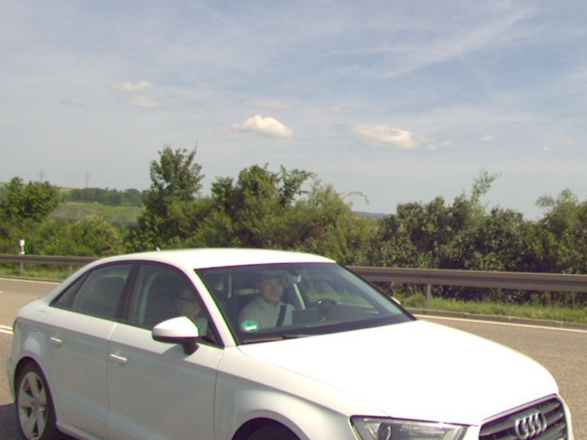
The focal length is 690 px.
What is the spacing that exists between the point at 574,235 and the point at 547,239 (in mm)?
735

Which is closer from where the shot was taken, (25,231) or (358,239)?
(358,239)

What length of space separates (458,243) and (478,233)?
1.42 m

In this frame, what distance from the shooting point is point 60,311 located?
19.4ft

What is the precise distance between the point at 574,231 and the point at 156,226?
16653mm

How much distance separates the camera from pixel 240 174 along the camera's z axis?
79.4 ft

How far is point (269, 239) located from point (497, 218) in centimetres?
825

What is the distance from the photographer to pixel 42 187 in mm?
39118

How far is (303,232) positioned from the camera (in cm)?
2219

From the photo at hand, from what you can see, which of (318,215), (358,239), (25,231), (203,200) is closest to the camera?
(358,239)

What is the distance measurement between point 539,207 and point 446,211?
2790 mm

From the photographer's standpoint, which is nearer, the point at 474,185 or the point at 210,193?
the point at 474,185

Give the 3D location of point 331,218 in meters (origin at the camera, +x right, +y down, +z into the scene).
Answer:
(1.22, -0.06, 21.55)

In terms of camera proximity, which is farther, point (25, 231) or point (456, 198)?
point (25, 231)

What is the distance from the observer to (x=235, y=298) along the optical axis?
5.89 m

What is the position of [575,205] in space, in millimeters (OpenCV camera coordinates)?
(6424, -332, 15153)

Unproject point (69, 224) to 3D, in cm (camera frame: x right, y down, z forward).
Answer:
(-1000, 22, 3287)

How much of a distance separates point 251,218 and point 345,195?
3187 mm

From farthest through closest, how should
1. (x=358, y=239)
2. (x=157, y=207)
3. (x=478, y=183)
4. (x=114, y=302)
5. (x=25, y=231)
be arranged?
(x=25, y=231) → (x=157, y=207) → (x=358, y=239) → (x=478, y=183) → (x=114, y=302)

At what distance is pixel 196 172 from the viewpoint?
91.1ft

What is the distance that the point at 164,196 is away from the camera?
89.8 feet

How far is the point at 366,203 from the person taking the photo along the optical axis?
22.9 metres

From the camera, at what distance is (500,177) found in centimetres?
1709
